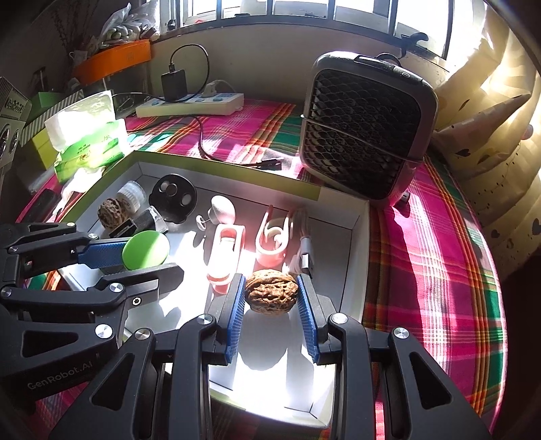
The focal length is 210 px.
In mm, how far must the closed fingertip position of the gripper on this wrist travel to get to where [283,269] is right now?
17

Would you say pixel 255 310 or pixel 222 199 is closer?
pixel 255 310

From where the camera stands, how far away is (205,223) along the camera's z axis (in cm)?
16.7

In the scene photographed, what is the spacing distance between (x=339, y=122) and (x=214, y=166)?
11.3 cm

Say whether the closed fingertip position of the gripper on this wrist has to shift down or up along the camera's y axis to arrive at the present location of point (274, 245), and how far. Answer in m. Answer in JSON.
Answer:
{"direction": "up", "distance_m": 0.024}

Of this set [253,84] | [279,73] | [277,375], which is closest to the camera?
[277,375]

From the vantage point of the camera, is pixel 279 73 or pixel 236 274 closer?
pixel 236 274

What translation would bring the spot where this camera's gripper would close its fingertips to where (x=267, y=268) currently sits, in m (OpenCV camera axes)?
(-0.002, -0.008, 0.013)

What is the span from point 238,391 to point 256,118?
364 millimetres

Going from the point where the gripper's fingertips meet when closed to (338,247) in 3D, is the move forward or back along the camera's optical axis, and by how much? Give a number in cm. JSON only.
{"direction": "forward", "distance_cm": 2.7}

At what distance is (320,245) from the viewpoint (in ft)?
0.52

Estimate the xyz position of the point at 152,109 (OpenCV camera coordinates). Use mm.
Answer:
(-257, -259, 352)

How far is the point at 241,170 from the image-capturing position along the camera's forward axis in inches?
6.42

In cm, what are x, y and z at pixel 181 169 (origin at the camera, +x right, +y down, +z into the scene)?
(-8.5, -5.6, 18.5)

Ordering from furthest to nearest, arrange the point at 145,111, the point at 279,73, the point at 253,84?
the point at 253,84 > the point at 279,73 > the point at 145,111

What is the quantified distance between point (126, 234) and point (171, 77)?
37.1cm

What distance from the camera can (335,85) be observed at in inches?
5.22

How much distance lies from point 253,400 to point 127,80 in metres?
0.73

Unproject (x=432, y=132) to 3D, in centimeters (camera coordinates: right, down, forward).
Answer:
(13.0, -7.5, 11.5)

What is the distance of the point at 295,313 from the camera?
0.12 meters

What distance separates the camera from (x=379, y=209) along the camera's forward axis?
18.9cm

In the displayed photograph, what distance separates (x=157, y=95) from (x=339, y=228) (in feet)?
2.27

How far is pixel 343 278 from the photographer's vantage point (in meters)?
0.14

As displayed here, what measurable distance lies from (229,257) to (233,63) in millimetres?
514

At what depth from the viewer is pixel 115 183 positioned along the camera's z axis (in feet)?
0.57

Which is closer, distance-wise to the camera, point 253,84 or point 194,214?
point 194,214

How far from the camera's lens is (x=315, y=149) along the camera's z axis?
0.595 ft
